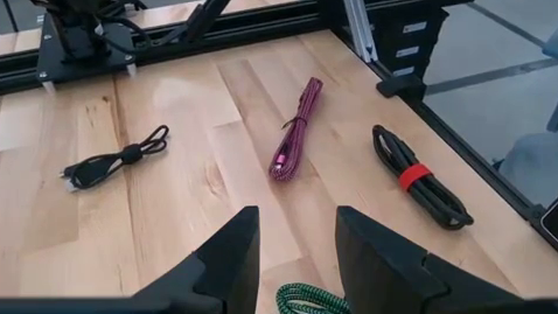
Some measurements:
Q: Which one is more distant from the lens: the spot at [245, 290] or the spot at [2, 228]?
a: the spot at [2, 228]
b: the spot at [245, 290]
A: a
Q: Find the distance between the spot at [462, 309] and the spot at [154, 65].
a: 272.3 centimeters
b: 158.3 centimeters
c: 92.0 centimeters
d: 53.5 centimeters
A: d
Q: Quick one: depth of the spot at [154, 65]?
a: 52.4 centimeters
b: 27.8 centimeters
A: a
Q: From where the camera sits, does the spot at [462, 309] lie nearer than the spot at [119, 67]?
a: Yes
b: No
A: a
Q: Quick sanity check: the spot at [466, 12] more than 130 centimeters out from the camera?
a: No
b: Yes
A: b
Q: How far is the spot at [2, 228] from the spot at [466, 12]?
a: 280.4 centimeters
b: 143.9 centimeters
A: a
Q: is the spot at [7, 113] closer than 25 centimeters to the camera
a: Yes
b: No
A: b
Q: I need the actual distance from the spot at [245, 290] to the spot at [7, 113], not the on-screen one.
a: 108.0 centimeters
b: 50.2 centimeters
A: b
